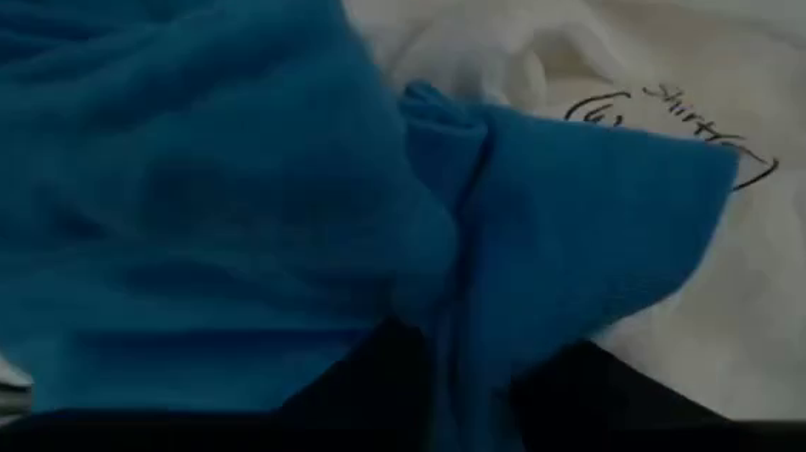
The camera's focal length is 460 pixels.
After going 0.03 metres forward, am I still short of the blue cloth at column 227, row 207? (yes/no) Answer: No
How much left-right adjustment before the fingers are lined up with the blue cloth at column 227, row 207, in meters? Answer: Left 0.059 metres
Would you say the end effector should go up or down, in its camera view, to point directly at the blue cloth at column 227, row 207? Answer: Up
